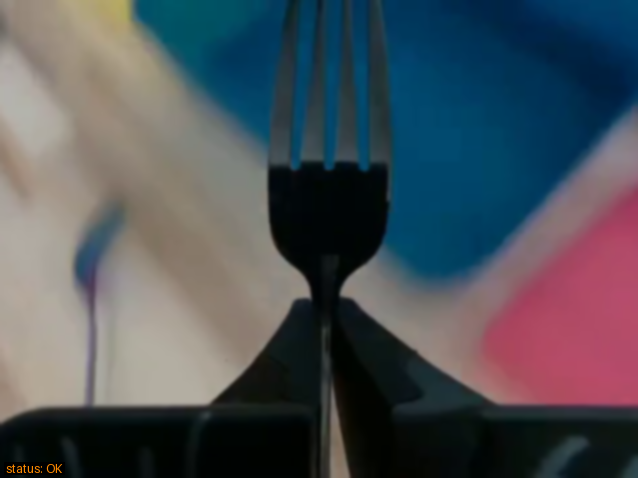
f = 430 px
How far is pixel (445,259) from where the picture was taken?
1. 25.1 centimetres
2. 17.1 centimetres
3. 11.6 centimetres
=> 1.
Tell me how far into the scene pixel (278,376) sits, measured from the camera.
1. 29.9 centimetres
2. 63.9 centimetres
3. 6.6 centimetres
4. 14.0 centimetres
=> 3.
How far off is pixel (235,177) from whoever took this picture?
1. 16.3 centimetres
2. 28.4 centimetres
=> 2.
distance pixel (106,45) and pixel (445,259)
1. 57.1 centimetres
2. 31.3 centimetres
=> 2.
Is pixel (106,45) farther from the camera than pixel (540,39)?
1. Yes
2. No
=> 1.
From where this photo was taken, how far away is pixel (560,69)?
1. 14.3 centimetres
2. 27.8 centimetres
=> 2.
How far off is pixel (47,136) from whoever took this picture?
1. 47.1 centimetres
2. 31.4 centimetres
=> 2.
